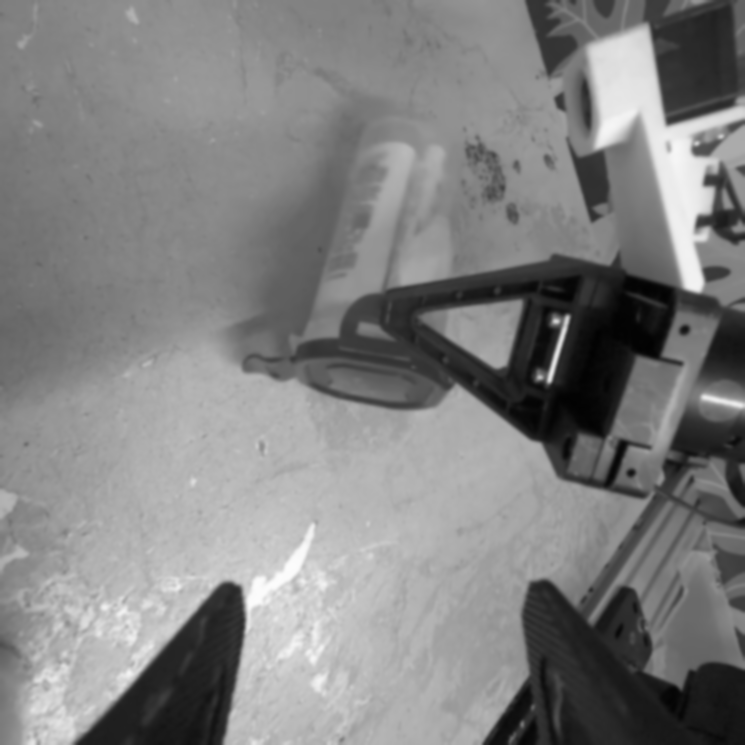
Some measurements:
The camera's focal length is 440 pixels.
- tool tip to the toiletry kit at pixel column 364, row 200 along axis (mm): 187
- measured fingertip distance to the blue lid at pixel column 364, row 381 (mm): 123
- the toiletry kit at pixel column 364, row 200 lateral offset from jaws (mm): 15 to the left
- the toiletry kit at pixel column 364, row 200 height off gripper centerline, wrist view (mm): 54 up
